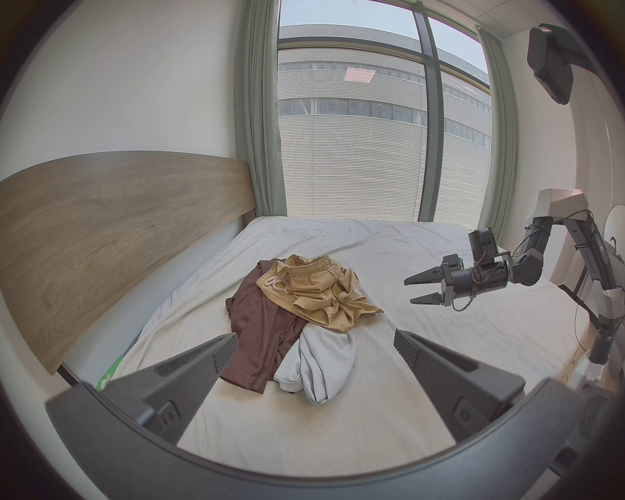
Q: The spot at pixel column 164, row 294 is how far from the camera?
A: Somewhere near 19.0 inches.
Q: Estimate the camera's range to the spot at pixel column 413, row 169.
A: 52.9 inches from the camera.
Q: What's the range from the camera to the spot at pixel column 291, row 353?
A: Roughly 11.8 inches.
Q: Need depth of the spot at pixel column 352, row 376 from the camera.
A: Roughly 11.1 inches from the viewpoint.
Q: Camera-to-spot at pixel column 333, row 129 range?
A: I'd say 48.4 inches.
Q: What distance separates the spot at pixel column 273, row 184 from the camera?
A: The camera is 50.2 inches from the spot at pixel column 273, row 184.
